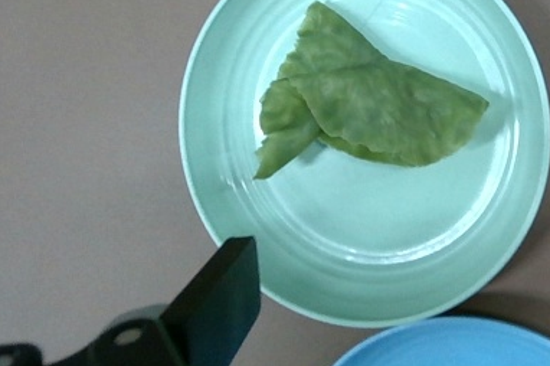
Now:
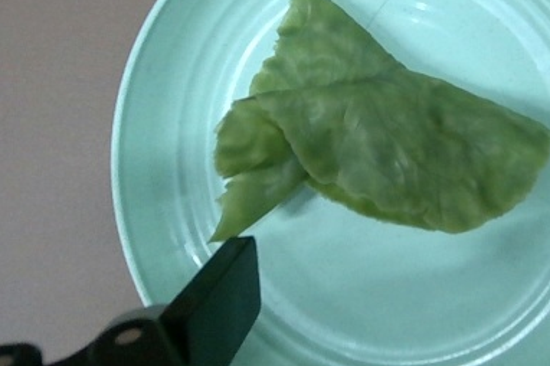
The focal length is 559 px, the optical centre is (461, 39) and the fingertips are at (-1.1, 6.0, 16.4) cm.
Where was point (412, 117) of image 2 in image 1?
[392, 91]
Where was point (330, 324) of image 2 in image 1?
[335, 238]
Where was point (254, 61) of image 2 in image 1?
[279, 54]
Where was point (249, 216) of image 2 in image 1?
[279, 162]
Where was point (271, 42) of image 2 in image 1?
[292, 41]
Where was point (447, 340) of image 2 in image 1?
[415, 242]
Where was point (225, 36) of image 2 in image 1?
[257, 37]
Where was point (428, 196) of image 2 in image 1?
[402, 142]
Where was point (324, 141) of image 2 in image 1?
[333, 108]
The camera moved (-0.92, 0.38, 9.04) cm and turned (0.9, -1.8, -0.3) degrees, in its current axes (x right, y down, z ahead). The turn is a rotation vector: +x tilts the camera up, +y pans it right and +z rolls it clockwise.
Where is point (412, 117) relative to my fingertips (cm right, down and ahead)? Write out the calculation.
In image 1: (392, 91)
Lens distortion: small
With the camera's turn undone = (392, 91) rotated by (-0.9, 1.8, 0.3) degrees = (409, 99)
Parallax in y = 99 − 117 = -18 px
Pixels from centre = 99 − 39 = 60 px
Depth = (focal length × move down − pixels from centre × move ahead) / parallax = (559 × 0.38 − 60 × 9.04) / (-18) = (212.42 − 542.4) / (-18) = -329.98 / (-18) = 18.3 cm
Right of the camera = (x − centre x) × depth / focal length = (412 − 461) × 18.3 / 559 = -1.6 cm
Down from the camera = (y − centre y) × depth / focal length = (117 − 39) × 18.3 / 559 = 2.6 cm
From the fingertips = (right, down, depth) − fingertips = (-1.6, 2.6, 18.3) − (-1.1, 6.0, 16.4) = (-0.5, -3.4, 1.9) cm
Is that point where the fingertips would close? no
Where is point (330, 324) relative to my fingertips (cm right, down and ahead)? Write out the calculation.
In image 1: (335, 238)
Lens distortion: small
With the camera's turn undone = (335, 238) rotated by (-0.9, 1.8, 0.3) degrees = (352, 246)
Parallax in y = 246 − 324 = -78 px
Pixels from centre = 246 − 39 = 207 px
Depth = (focal length × move down − pixels from centre × move ahead) / parallax = (559 × 0.38 − 207 × 9.04) / (-78) = (212.42 − 1871.28) / (-78) = -1658.86 / (-78) = 21.3 cm
Right of the camera = (x − centre x) × depth / focal length = (330 − 461) × 21.3 / 559 = -5.0 cm
Down from the camera = (y − centre y) × depth / focal length = (324 − 39) × 21.3 / 559 = 10.9 cm
From the fingertips = (right, down, depth) − fingertips = (-5.0, 10.9, 21.3) − (-1.1, 6.0, 16.4) = (-3.9, 4.9, 4.9) cm
Is that point where the fingertips would close? no
